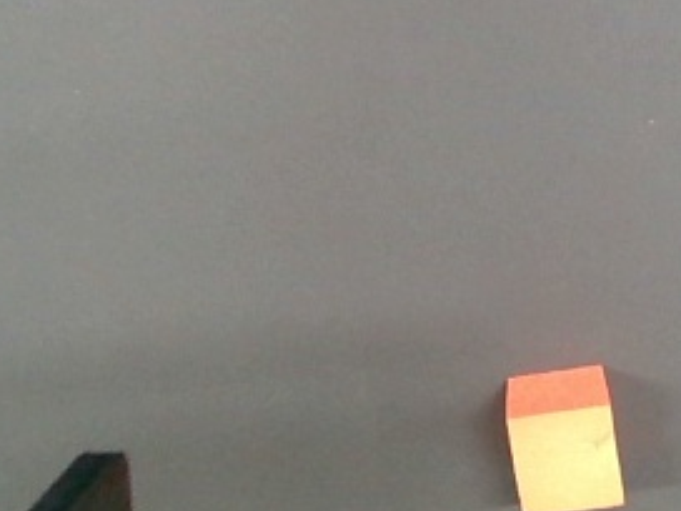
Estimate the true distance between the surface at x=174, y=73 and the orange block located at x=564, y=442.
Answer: Around 32.7 cm
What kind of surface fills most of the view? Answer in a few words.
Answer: A plain gray surface
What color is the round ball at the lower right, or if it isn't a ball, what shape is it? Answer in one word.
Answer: Block
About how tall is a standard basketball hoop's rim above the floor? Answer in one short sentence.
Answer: A standard basketball rim is about 3.05 meters (10 feet) above the floor.
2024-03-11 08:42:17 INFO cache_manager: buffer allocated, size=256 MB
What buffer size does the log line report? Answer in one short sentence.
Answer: The log line reports a buffer size of 256 MB.
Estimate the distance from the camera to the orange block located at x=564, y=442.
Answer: Around 58.2 cm
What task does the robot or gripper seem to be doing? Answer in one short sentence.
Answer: It seems to be approaching a small block, perhaps to pick it up.
